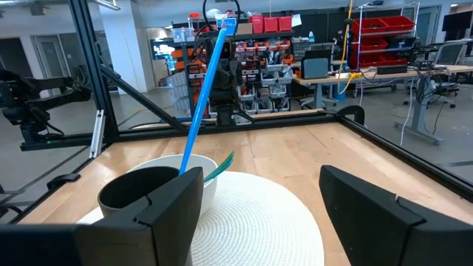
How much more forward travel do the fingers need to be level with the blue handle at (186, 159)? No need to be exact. 10 centimeters
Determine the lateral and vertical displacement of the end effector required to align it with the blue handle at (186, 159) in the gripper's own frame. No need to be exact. left: 6 centimeters, down: 4 centimeters
